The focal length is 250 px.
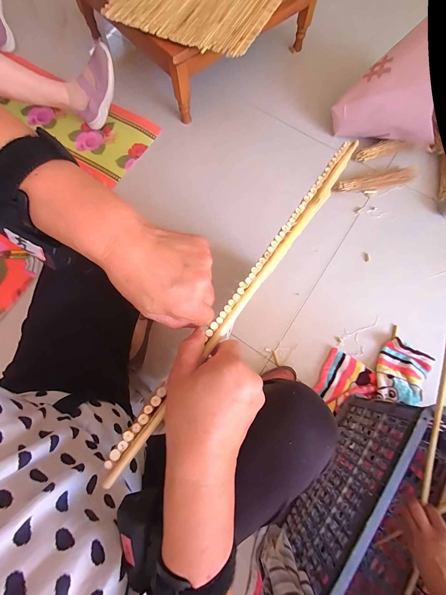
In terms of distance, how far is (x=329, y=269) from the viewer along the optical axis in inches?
31.55

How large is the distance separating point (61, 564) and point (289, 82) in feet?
5.369

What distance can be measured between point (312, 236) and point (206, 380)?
737 mm

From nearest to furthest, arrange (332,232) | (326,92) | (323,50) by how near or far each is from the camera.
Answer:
(332,232) < (323,50) < (326,92)

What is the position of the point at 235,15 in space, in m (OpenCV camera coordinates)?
(0.037, -0.866, 0.768)

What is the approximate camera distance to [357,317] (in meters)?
0.753

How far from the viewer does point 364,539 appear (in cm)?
36.7

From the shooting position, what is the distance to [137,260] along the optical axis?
7.91 inches

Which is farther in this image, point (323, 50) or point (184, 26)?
point (323, 50)

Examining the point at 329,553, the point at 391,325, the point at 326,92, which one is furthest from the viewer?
the point at 326,92

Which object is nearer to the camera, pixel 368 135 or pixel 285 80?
pixel 368 135

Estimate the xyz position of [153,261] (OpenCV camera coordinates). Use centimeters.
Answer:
(-5.7, -3.0, 20.5)

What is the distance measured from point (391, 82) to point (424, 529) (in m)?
1.111

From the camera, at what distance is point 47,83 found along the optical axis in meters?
0.817

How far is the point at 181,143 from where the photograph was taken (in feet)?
3.176

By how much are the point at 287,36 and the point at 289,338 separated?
1.234 m

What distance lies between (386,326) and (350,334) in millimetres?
112

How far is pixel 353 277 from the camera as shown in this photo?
0.794 metres

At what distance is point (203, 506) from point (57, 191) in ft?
0.799

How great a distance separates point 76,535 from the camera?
0.194 meters

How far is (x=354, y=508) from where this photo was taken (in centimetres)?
43.2

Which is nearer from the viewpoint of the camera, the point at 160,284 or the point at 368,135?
the point at 160,284

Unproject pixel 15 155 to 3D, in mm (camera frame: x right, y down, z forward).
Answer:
(-141, -97, 169)
